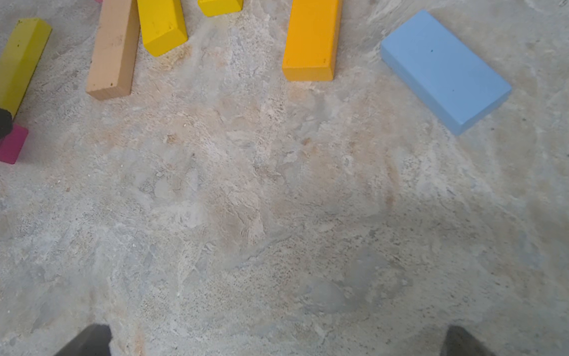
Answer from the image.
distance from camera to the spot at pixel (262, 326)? 182 mm.
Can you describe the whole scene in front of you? Several coloured blocks, including yellow, orange, tan, blue and a pinkish one, lie on a mottled grey and beige stone-like surface. They are mostly along the top and left of the view, leaving the middle of the surface clear. Dark shapes show at the bottom corners and the left edge.
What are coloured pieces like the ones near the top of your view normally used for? They are normally used for stacking and building things in play.
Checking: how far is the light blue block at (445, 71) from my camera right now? 169 mm.
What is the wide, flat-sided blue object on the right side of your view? A light blue block
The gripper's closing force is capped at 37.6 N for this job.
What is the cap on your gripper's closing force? 37.6 N
